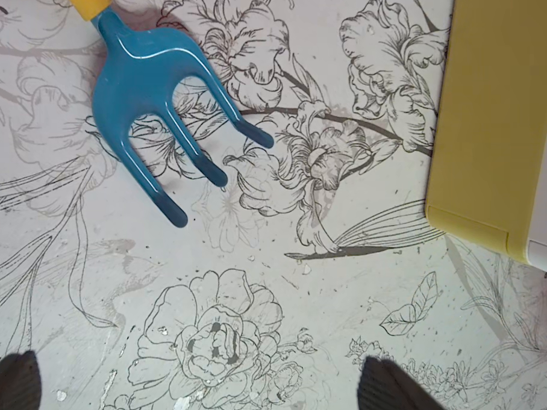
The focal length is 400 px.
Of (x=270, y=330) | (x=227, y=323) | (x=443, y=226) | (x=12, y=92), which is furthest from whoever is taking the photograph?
(x=443, y=226)

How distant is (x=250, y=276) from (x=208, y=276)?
3.1 centimetres

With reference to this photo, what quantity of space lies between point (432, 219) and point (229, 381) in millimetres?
195

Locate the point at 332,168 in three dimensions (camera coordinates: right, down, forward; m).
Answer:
(0.039, -0.026, 0.298)

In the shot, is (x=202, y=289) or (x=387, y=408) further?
(x=202, y=289)

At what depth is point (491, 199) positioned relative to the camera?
0.310 m

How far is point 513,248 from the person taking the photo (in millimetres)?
302

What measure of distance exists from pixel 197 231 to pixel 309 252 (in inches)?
3.54

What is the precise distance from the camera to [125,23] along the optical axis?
0.188m

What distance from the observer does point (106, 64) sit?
0.187m

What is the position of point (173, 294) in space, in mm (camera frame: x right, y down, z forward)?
(-65, 52, 258)

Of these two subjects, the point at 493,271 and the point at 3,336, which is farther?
the point at 493,271

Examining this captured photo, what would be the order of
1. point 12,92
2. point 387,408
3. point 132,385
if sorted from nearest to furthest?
point 387,408 < point 12,92 < point 132,385

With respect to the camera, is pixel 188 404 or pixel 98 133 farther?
pixel 188 404

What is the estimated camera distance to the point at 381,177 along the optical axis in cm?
32.4

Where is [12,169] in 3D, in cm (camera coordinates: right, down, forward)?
(-13.3, -1.6, 18.8)

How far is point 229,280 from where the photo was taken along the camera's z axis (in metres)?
0.277

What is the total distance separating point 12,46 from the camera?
173 millimetres

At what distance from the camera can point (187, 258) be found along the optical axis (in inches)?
10.08

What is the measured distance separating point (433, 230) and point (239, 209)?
0.185 meters

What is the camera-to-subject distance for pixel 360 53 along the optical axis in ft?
0.933

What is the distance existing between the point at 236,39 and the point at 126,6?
67mm

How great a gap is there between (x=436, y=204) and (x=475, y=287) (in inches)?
4.48
